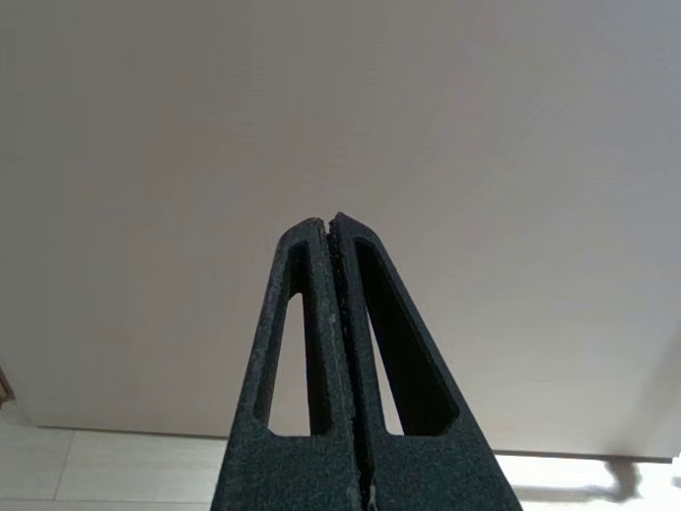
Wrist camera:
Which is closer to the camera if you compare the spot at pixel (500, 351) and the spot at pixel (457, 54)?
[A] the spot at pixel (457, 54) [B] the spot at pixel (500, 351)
[A]
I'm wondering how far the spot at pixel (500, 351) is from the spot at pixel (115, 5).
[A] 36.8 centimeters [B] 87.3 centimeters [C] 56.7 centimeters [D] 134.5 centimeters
[C]
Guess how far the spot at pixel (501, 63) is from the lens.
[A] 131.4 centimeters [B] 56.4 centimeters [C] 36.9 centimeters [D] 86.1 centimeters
[B]
